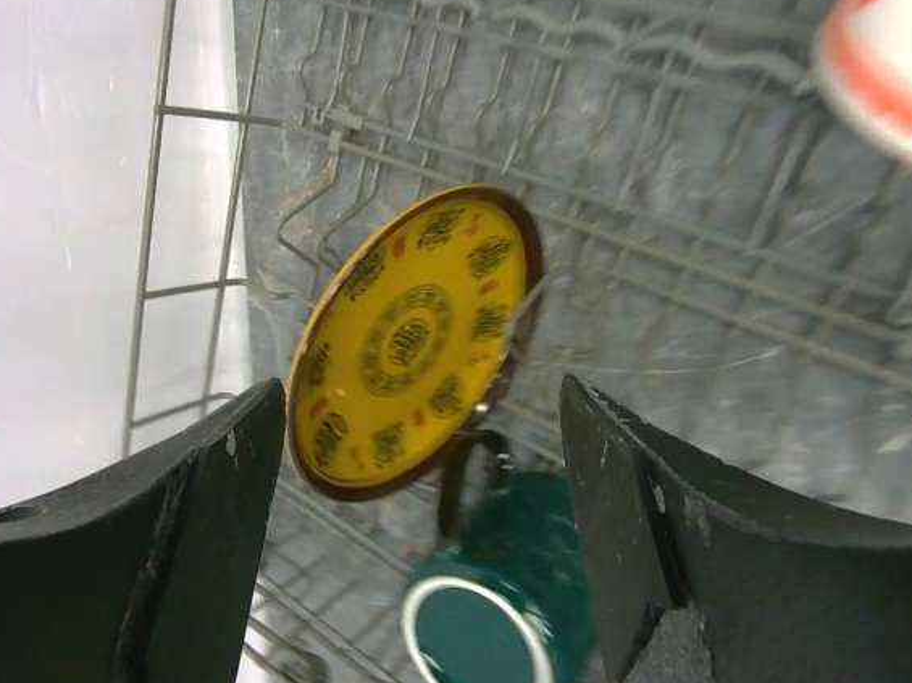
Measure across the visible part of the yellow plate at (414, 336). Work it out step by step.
Physical size ≈ 14.6 cm
Edges: (294, 462), (530, 219)
Size in the image = √((530 - 294)² + (462 - 219)²) = 339 px
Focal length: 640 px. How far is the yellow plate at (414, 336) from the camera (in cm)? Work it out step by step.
Depth = focal length · physical size / size in the image = 640 · 14.6 / 339 = 27.6 cm
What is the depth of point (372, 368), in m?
0.272
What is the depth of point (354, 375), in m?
0.265
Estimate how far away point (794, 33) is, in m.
0.248
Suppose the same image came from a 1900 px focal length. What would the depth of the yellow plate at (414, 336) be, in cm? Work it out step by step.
Depth = focal length · physical size / size in the image = 1900 · 14.6 / 339 = 81.8 cm
